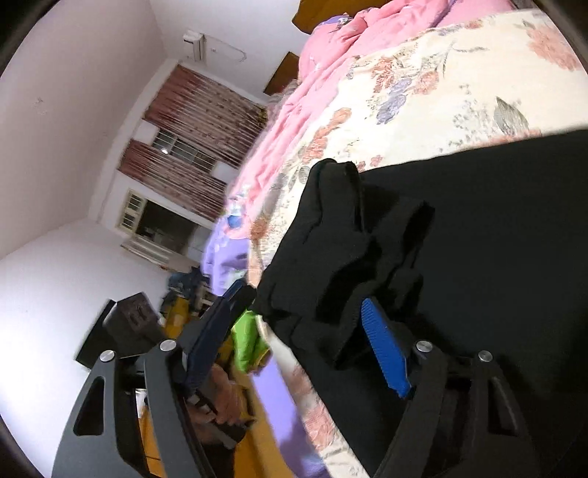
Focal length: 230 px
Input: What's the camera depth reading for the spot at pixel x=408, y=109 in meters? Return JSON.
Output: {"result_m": 0.24}
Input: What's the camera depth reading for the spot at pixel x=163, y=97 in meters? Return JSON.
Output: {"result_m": 3.04}
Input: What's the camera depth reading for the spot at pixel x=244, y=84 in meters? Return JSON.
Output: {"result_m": 3.35}
